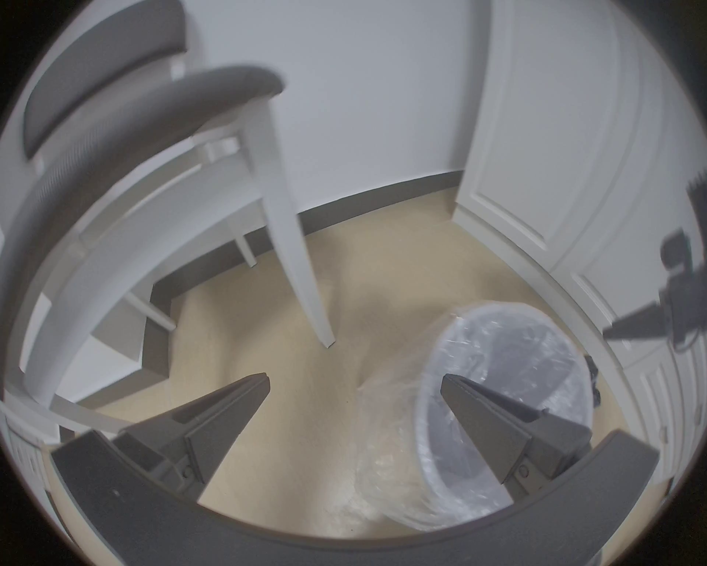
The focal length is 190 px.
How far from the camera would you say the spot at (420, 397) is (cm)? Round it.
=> The depth is 14 centimetres.
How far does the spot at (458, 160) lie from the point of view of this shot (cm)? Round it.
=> Estimated at 75 centimetres.
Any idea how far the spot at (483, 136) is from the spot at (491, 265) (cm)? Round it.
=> I'd say 40 centimetres.
